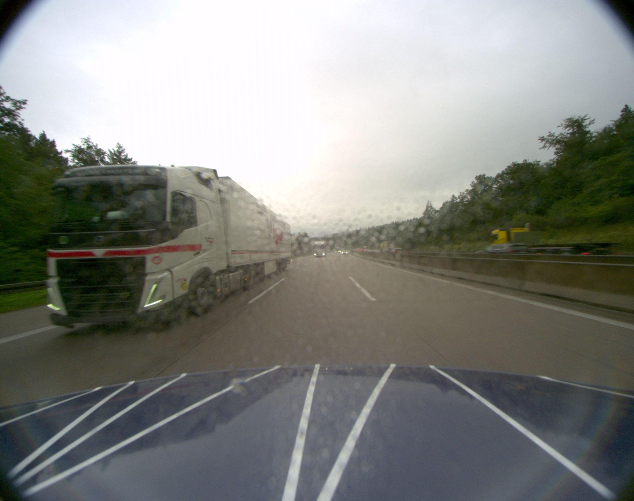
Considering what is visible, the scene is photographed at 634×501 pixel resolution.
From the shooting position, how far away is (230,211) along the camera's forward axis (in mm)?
7218

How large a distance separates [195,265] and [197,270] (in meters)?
0.14

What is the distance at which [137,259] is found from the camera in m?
4.29

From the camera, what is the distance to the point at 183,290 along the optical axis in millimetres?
4849

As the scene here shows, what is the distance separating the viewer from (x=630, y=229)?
23.1m

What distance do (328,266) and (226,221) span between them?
16675mm

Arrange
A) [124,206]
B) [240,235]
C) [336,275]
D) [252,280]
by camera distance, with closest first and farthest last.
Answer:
[124,206], [240,235], [252,280], [336,275]

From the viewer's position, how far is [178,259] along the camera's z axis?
474 cm

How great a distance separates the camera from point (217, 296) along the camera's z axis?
630 cm

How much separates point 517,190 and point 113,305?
95.4 meters

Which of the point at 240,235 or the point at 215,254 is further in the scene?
the point at 240,235

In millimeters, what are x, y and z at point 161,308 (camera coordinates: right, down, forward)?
(-3059, 1086, 4342)

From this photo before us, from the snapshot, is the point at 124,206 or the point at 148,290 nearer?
the point at 148,290

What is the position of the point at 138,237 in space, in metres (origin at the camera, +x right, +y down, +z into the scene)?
(-3.47, -0.31, 4.30)

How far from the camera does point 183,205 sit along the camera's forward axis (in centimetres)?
491

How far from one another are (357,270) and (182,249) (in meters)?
14.5

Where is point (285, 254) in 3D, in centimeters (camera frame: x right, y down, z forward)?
(-254, 9, 1714)

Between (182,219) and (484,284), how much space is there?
10.8 metres

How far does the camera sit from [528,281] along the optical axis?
7.19 metres

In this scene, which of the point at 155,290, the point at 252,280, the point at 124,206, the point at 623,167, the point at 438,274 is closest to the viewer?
the point at 155,290

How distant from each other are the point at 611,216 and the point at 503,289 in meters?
32.3

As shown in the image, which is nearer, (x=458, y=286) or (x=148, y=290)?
(x=148, y=290)

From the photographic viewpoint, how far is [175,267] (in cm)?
465
